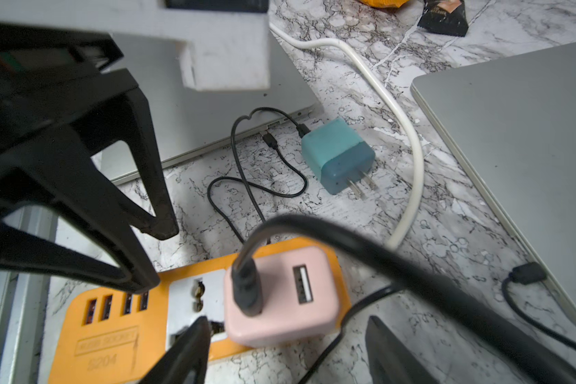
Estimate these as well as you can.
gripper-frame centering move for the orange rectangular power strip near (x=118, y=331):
0.093 m to the left and 0.027 m down.
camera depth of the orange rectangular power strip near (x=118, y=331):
0.125 m.
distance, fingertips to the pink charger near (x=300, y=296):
0.024 m.
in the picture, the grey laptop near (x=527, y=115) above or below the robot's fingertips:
Above.
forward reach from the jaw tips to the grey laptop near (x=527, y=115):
0.141 m.
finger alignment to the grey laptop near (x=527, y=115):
0.197 m to the right and 0.061 m up.
